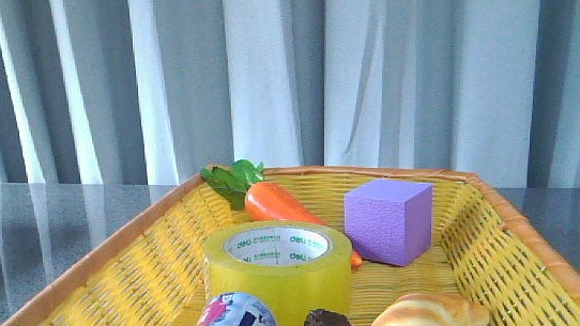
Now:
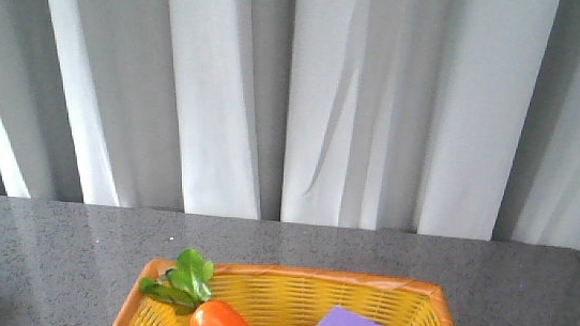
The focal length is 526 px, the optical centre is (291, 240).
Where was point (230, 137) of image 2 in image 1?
[275, 104]
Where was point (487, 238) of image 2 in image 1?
[523, 185]
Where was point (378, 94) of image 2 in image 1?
[401, 50]
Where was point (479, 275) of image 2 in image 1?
[518, 203]
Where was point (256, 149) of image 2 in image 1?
[298, 114]
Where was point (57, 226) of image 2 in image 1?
[125, 196]
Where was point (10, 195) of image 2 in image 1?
[84, 182]
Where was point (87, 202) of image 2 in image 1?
[151, 185]
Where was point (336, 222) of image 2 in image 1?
hidden
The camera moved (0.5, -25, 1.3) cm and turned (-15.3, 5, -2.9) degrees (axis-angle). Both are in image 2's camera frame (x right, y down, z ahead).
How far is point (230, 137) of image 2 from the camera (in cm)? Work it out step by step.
Same point in image 1: (275, 104)
Lens distortion: small
Without the rotation = (275, 104) rotated by (15.3, -5, 2.9) degrees = (236, -65)
Shift in y = -65 - 137 = -202 px
Pixels from centre = -65 - 240 = -305 px
Depth = (focal length * move down - pixels from centre * move ahead) / shift = (526 * (-25) - (-305) * 1.3) / (-202) = (-13150 - (-396.5)) / (-202) = -12753.5 / (-202) = 63.1 cm
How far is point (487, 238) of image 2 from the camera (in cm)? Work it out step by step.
Same point in image 1: (523, 185)
Lens distortion: small
Without the rotation = (523, 185) rotated by (15.3, -5, 2.9) degrees = (489, 51)
Shift in y = 51 - 238 = -187 px
Pixels from centre = 51 - 240 = -189 px
Depth = (focal length * move down - pixels from centre * move ahead) / shift = (526 * (-25) - (-189) * 1.3) / (-187) = (-13150 - (-245.7)) / (-187) = -12904.3 / (-187) = 69.0 cm
